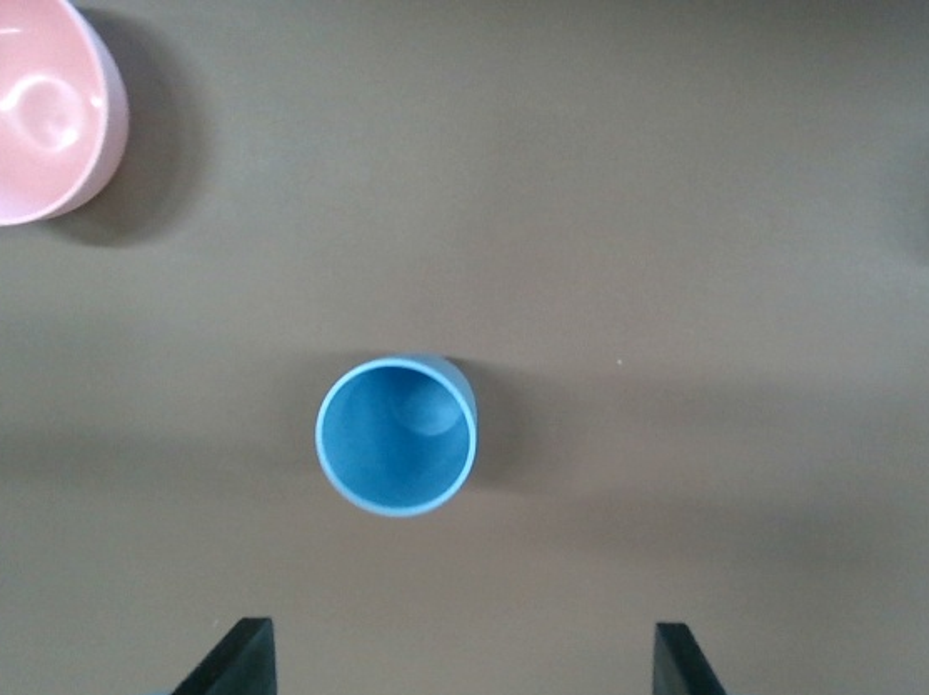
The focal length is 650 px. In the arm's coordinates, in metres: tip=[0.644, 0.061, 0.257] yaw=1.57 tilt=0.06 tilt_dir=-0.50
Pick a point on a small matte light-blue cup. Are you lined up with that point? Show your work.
Small matte light-blue cup: pixel (399, 420)
Spot straight below the gripper: (504, 425)
Error right in the picture ≈ -0.068 m
Error up in the picture ≈ 0.005 m
Picture right, in the arm's axes = (cos(yaw), sin(yaw)) = (cos(1.57), sin(1.57)) = (0.001, 1.000)
Picture up, in the arm's axes = (-sin(yaw), cos(yaw)) = (-1.000, 0.001)
Move = error right · picture right + error up · picture up = -0.068 · (0.001, 1.000) + 0.005 · (-1.000, 0.001) = (-0.005, -0.068) m
Goal = tip + move = (0.644, 0.061) + (-0.005, -0.068) = (0.639, -0.007) m
Distance to move = √((-0.005)² + (-0.068)²) = 0.068 m
Lined up (within 0.02 m)? 0.068 ≥ 0.02, so no
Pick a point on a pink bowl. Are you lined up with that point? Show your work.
Pink bowl: pixel (50, 99)
Spot straight below the gripper: (504, 425)
Error right in the picture ≈ -0.264 m
Error up in the picture ≈ 0.201 m
Picture right, in the arm's axes = (cos(yaw), sin(yaw)) = (cos(1.57), sin(1.57)) = (0.001, 1.000)
Picture up, in the arm's axes = (-sin(yaw), cos(yaw)) = (-1.000, 0.001)
Move = error right · picture right + error up · picture up = -0.264 · (0.001, 1.000) + 0.201 · (-1.000, 0.001) = (-0.201, -0.264) m
Goal = tip + move = (0.644, 0.061) + (-0.201, -0.264) = (0.443, -0.203) m
Distance to move = √((-0.201)² + (-0.264)²) = 0.332 m
Lined up (within 0.02 m)? 0.332 ≥ 0.02, so no
